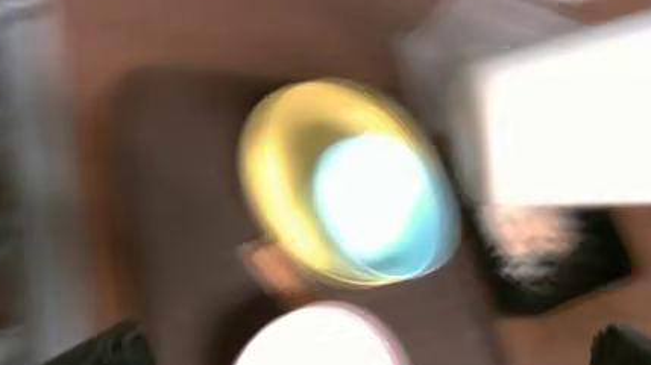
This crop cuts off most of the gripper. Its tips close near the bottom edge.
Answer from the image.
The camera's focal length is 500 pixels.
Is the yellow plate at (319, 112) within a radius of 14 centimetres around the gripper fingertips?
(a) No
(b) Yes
a
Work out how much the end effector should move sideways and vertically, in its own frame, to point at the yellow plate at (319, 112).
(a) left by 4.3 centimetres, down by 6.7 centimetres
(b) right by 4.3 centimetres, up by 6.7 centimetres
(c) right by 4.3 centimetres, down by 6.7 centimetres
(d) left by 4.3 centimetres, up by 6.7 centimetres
a
